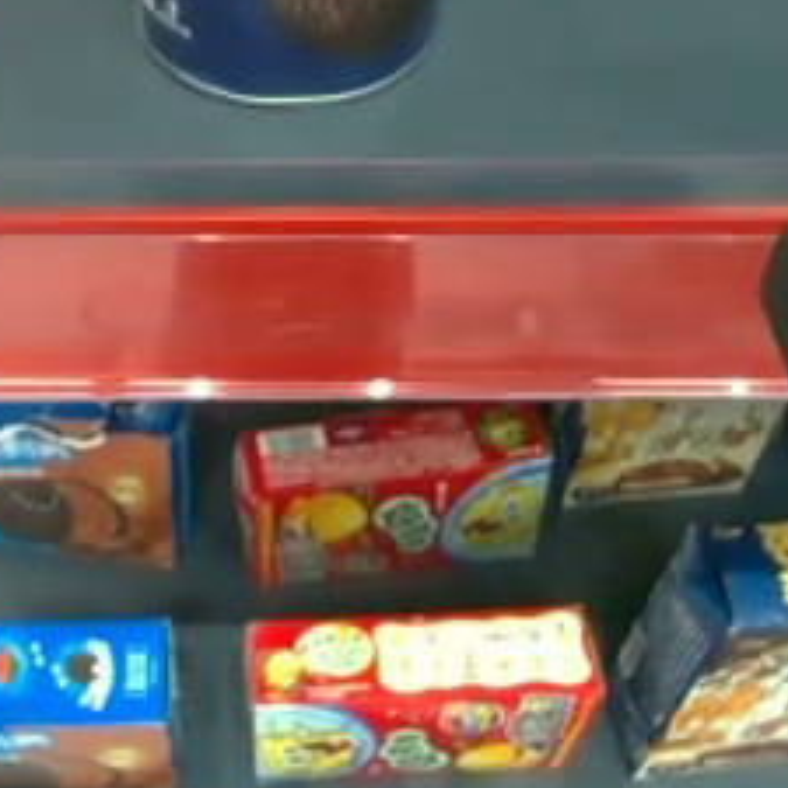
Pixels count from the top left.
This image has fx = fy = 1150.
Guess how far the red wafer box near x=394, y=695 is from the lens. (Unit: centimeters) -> ~47.1 centimeters
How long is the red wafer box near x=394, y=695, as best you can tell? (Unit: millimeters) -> ~143 millimeters
